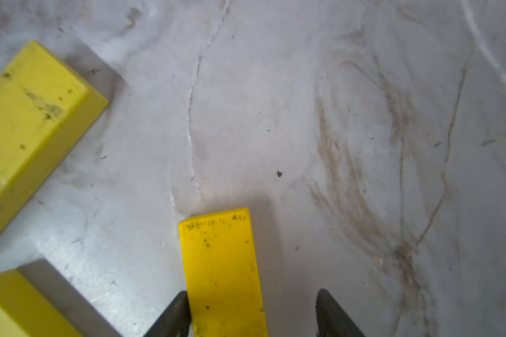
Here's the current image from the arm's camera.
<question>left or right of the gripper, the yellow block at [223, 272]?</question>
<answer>left</answer>
